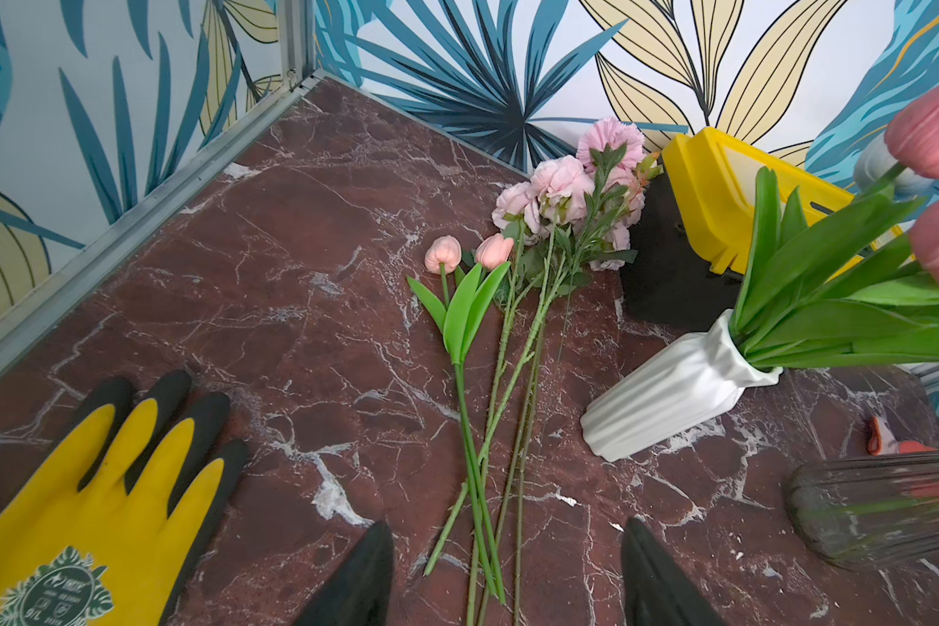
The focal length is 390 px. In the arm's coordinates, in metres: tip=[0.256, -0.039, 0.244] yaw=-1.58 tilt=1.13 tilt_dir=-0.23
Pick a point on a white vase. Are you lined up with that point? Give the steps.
White vase: at (686, 386)
Spot straight below the gripper: (367, 581)
Offset right in the picture ≈ 0.186 m
Offset up in the picture ≈ 0.110 m
Picture right, in the arm's axes = (cos(yaw), sin(yaw)) = (cos(-1.58), sin(-1.58)) = (-0.009, -1.000)
Picture up, in the arm's axes = (-sin(yaw), cos(yaw)) = (1.000, -0.009)
Move = offset right · picture right + offset up · picture up = 0.186 · (-0.009, -1.000) + 0.110 · (1.000, -0.009) = (0.108, -0.187) m
Goal = tip + move = (0.256, -0.039) + (0.108, -0.187) = (0.364, -0.226) m
Length of the move = √(0.108² + (-0.187)²) = 0.216 m
Lined up (within 0.02 m)? 0.216 ≥ 0.02, so no
